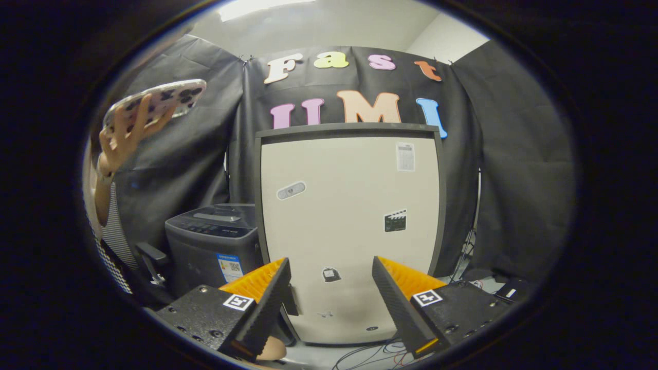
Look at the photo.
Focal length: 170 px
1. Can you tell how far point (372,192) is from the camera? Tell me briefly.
0.294 metres from the camera.
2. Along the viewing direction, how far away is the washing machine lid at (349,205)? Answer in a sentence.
I'd estimate 0.298 metres.
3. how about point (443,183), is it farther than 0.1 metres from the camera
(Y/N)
Y
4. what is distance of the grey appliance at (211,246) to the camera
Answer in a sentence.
It's roughly 0.307 metres from the lens.
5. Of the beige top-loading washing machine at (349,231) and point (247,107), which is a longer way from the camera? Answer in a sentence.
Point (247,107), it's more distant.
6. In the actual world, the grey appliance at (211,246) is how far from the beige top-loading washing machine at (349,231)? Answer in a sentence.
They're about 0.333 metres apart.
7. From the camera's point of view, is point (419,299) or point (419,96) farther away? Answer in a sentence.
Point (419,96) is further.
